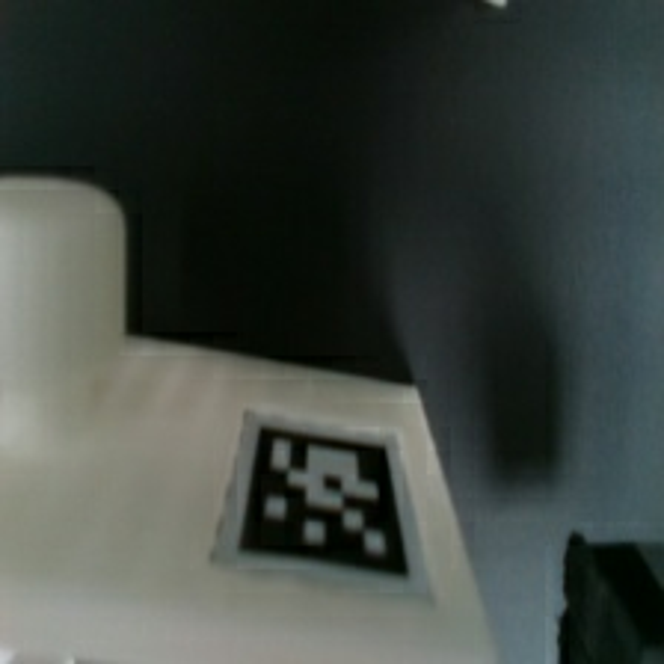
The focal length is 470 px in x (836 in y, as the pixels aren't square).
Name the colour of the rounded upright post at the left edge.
Off-white
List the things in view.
A pale flat-topped piece with a rounded post, a black-and-white square marker stuck on it, a dark object at the lower right, and a dark grey surface with shadows.
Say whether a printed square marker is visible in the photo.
Yes, it is.
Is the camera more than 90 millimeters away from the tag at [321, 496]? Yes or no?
no
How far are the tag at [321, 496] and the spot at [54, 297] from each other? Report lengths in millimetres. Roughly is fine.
36
